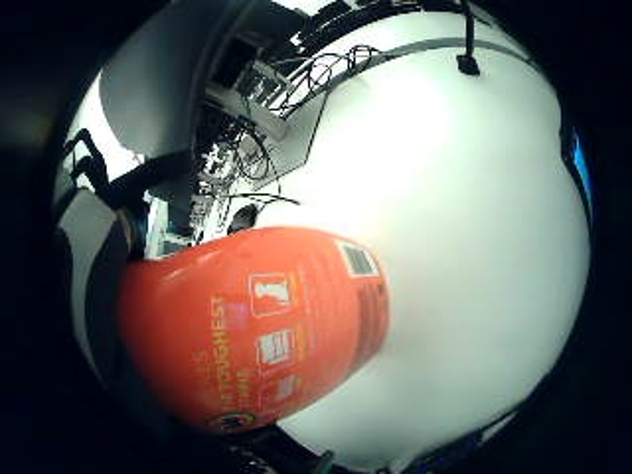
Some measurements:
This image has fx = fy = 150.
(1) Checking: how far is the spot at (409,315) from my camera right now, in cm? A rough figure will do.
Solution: 10 cm
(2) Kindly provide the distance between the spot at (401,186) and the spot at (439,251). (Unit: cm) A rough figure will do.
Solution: 7 cm
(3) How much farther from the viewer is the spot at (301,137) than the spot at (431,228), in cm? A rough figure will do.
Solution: 17 cm
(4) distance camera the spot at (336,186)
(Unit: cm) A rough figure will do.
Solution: 19 cm
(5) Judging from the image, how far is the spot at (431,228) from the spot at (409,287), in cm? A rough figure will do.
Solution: 5 cm
